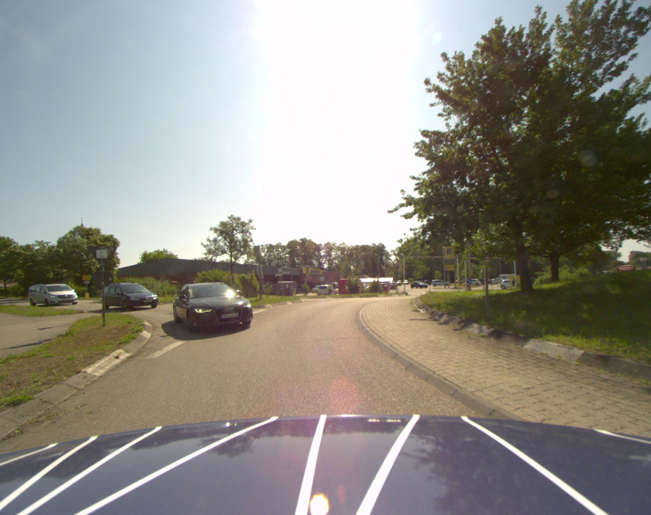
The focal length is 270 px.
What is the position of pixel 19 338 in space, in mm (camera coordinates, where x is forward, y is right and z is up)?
(8805, -10095, -2690)

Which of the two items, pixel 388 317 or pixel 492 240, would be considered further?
pixel 492 240

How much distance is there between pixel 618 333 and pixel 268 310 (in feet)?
39.5

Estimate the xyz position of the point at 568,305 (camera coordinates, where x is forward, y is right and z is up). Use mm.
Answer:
(7811, 6930, -1394)

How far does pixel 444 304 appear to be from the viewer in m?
10.4

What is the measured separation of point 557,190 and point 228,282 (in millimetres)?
31201

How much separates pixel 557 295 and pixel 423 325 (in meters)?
5.64

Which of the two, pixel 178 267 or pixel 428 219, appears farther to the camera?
pixel 178 267

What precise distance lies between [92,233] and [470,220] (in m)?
55.5

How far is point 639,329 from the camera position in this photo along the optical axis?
5.46 m

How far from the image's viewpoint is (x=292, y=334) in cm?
755

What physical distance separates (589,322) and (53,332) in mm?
16550

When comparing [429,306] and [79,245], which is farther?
[79,245]

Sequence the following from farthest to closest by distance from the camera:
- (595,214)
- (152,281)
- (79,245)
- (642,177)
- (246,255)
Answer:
1. (152,281)
2. (79,245)
3. (246,255)
4. (642,177)
5. (595,214)

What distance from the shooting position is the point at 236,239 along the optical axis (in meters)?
18.8

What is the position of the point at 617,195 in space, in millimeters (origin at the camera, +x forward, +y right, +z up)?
(6470, 6678, 1393)

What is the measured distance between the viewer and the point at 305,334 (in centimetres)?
747

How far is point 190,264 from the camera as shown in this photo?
51.2 metres

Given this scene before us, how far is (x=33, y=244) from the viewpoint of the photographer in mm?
50917

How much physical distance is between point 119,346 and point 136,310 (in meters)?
11.6

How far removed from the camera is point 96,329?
9423 millimetres

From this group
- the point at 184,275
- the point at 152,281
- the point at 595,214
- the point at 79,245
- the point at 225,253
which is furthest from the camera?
the point at 184,275

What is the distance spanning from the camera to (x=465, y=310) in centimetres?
868
